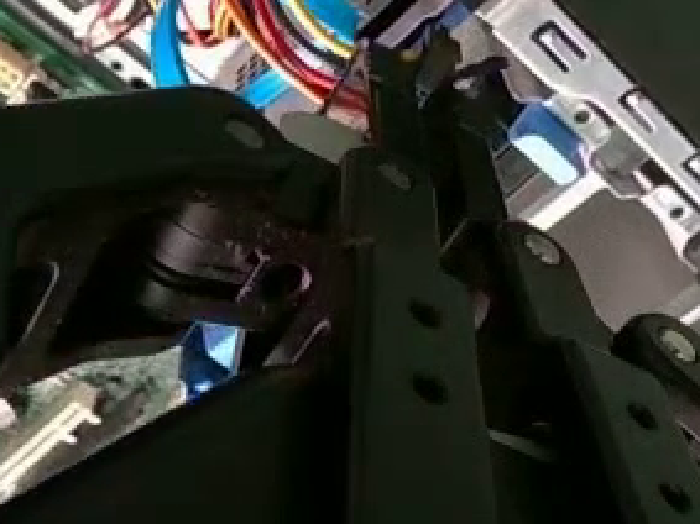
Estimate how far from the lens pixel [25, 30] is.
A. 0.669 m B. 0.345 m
B
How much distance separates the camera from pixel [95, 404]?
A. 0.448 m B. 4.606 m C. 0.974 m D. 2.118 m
A
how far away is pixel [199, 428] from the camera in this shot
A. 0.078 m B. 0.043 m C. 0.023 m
A
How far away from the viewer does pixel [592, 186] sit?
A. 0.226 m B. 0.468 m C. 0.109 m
A
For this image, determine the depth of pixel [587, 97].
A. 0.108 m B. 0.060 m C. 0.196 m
C
